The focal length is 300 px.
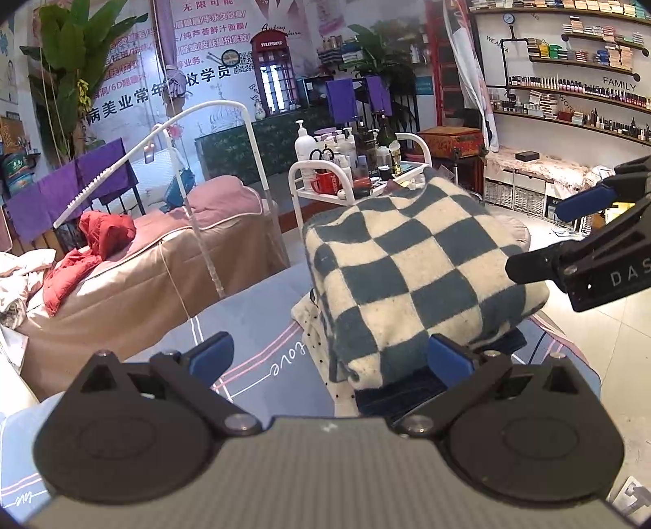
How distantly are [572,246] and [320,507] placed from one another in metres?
0.151

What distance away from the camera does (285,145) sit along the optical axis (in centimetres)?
328.7

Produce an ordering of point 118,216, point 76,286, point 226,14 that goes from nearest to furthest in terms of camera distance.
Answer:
1. point 76,286
2. point 118,216
3. point 226,14

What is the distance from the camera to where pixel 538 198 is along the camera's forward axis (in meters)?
1.678

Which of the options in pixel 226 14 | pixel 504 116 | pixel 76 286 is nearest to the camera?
pixel 76 286

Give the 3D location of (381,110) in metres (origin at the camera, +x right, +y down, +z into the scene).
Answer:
(0.469, -1.330, 2.408)

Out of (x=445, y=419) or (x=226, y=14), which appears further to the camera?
(x=226, y=14)

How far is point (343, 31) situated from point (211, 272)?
3.264m

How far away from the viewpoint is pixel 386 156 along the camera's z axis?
1061 mm

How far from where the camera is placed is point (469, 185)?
7.079 ft

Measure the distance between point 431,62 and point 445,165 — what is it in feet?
3.757

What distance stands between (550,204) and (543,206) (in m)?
0.053

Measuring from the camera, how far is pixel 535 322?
39.7cm

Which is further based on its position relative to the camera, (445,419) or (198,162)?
(198,162)

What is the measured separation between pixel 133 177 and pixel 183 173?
1.923 ft

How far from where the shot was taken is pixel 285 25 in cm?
296.0

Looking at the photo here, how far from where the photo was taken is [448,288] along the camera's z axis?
242 mm

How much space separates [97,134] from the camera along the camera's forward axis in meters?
2.378

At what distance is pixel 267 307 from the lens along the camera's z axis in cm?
52.8

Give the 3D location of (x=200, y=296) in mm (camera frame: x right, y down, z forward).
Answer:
(-519, 145, 1148)

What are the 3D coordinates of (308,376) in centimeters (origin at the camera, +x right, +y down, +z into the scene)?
(-2.8, 16.3, 40.5)

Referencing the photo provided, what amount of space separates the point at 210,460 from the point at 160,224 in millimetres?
1403

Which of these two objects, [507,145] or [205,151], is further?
[205,151]
